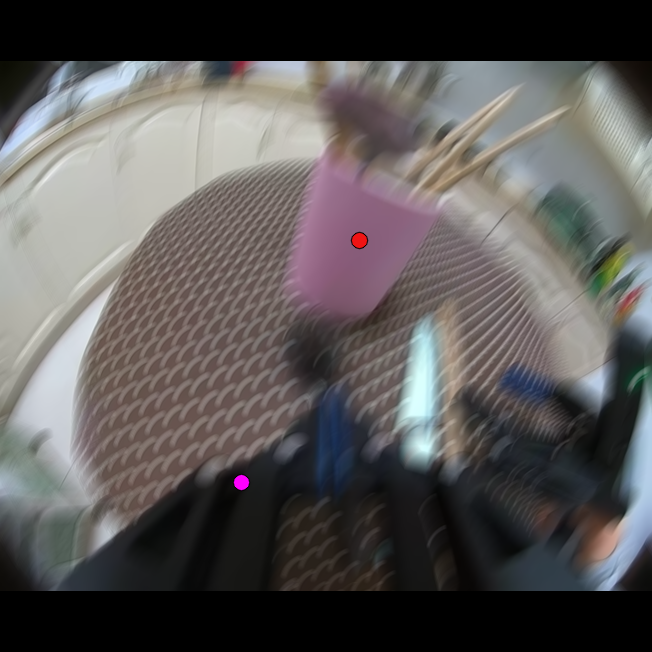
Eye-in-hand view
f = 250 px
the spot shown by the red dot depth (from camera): 0.12 metres
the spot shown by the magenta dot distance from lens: 0.06 metres
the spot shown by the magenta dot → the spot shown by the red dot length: 0.11 metres
